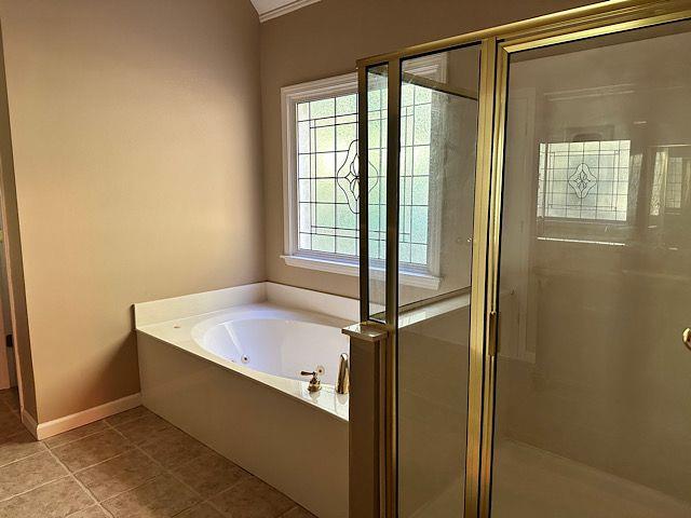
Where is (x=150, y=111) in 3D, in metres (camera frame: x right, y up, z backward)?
(-1.18, 0.89, -3.11)

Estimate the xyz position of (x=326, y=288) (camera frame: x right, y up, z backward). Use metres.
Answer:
(-0.13, -0.20, -3.47)

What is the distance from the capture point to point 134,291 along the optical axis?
315 cm

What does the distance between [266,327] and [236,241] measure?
0.67m

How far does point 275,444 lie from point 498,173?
5.07 feet

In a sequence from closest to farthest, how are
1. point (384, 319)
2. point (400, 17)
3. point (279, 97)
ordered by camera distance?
point (384, 319)
point (400, 17)
point (279, 97)

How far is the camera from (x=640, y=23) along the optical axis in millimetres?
1231

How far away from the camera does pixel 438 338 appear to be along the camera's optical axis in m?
1.79

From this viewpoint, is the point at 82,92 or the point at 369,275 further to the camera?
the point at 82,92

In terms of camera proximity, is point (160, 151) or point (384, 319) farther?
point (160, 151)

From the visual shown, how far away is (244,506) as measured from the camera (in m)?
2.23

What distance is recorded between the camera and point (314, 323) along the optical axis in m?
3.33

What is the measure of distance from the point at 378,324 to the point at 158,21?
243cm

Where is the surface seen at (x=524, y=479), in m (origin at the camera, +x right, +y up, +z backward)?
(0.58, -0.72, -1.68)

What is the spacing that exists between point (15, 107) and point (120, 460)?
1860mm

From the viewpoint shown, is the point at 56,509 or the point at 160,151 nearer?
the point at 56,509

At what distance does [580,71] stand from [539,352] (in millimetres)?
928

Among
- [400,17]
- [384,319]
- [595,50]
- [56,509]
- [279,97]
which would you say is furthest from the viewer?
[279,97]

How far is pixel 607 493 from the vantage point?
5.43 feet

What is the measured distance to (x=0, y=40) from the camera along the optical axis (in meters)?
2.54

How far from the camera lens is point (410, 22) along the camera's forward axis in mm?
2713

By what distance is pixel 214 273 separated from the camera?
11.6 ft

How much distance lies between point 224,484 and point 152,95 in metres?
2.24
